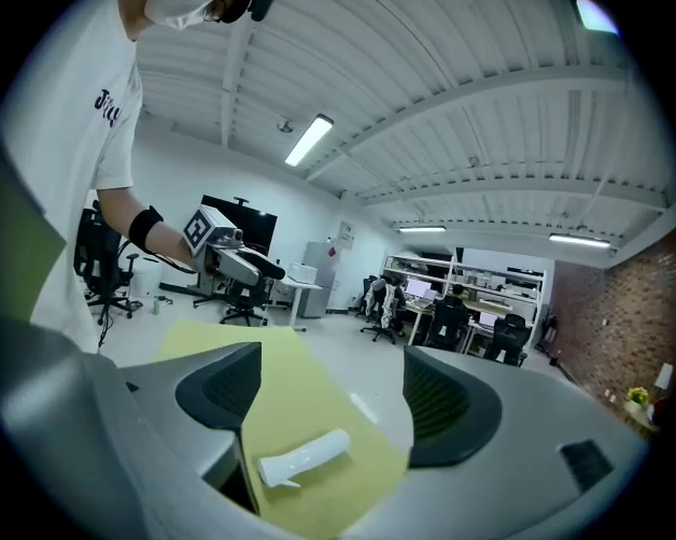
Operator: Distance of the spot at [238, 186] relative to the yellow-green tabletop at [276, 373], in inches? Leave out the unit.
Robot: 117
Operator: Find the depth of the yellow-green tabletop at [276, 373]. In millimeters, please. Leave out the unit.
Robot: 473
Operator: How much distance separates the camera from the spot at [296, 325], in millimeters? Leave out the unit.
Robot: 2540
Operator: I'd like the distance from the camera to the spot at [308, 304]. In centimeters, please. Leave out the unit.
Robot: 292
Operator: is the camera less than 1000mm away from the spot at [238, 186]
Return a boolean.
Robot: False
